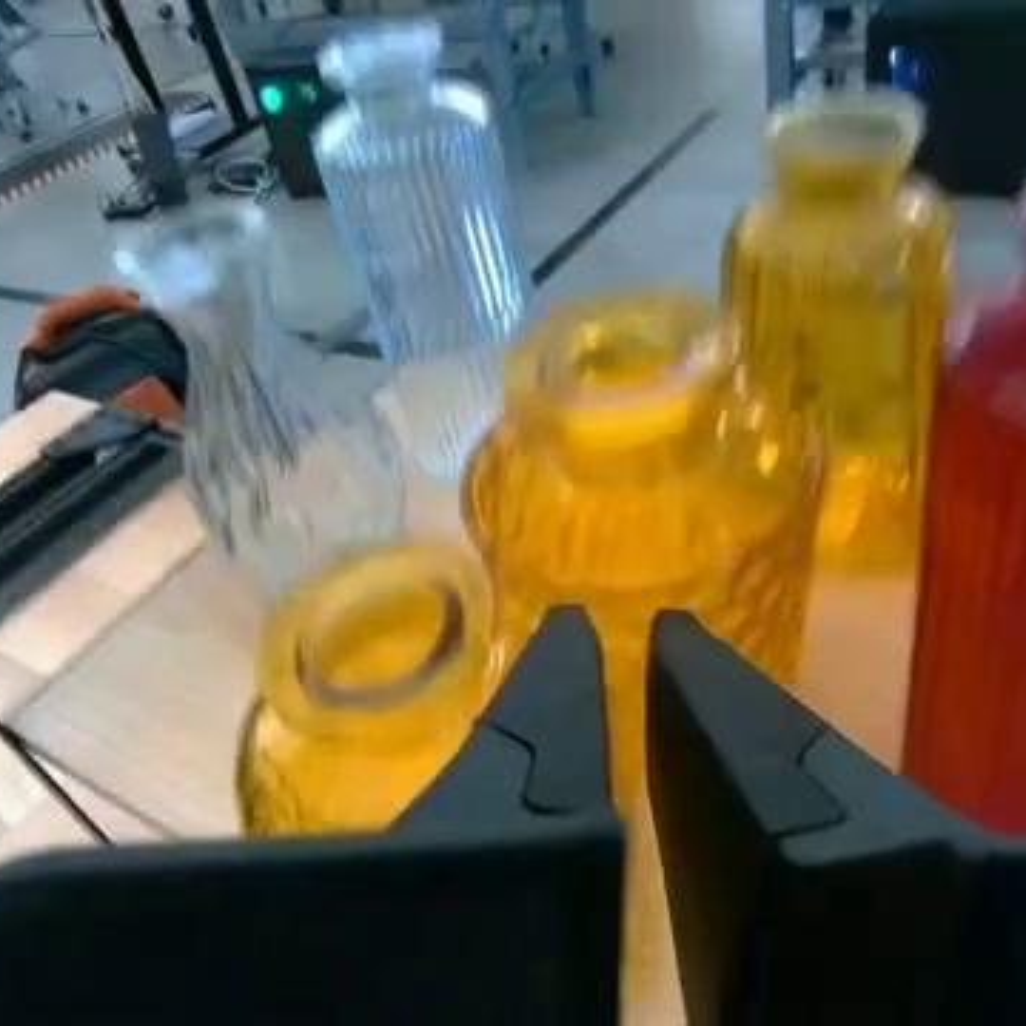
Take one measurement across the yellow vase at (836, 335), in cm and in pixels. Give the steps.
Actual size: about 11.6 cm
Endpoints: (836, 98), (836, 568)
Size in pixels = 568 - 98 = 470 px
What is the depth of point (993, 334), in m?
0.12
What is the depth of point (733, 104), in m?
3.22
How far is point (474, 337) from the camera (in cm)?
28.4
